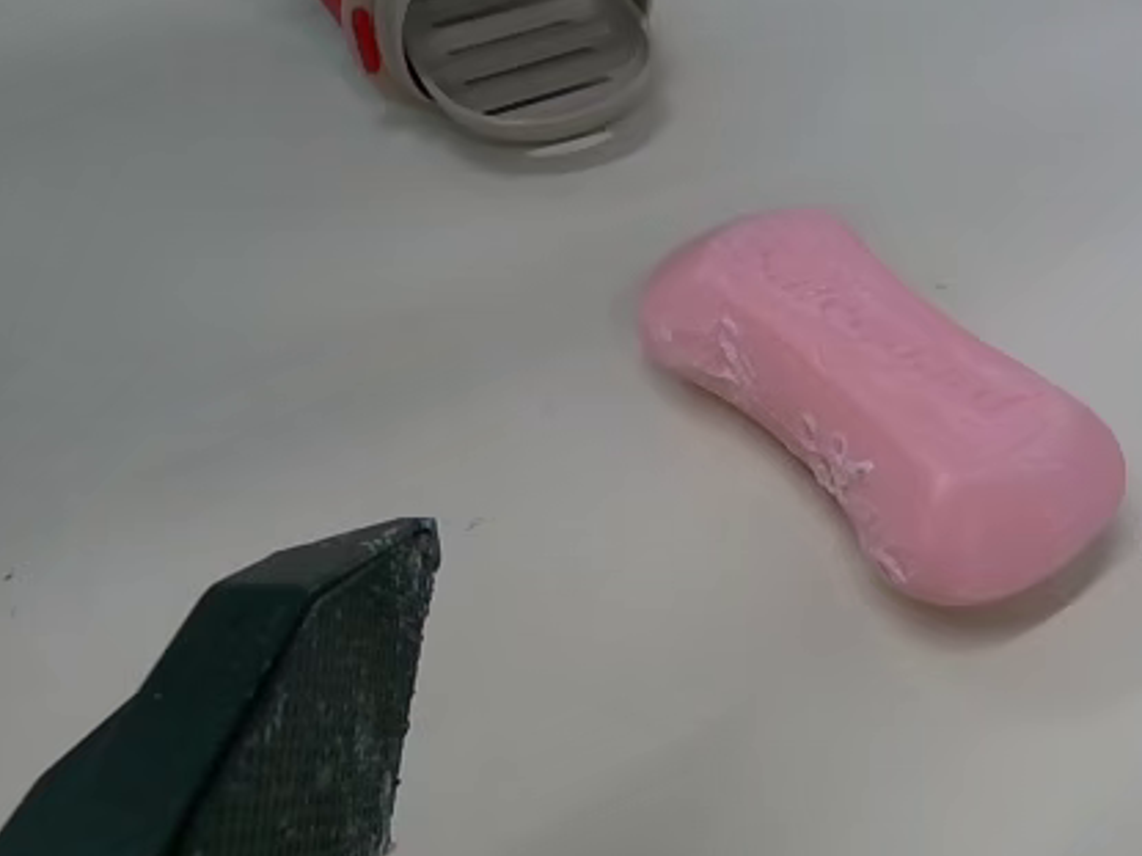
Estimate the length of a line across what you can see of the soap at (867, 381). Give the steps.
Actual size ≈ 8.4 cm
Edges: (709, 234), (1065, 566)
Size in the image = √((1065 − 709)² + (566 − 234)²) = 487 px
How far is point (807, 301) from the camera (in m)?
0.181
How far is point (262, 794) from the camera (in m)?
0.064
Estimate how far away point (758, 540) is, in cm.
17.9
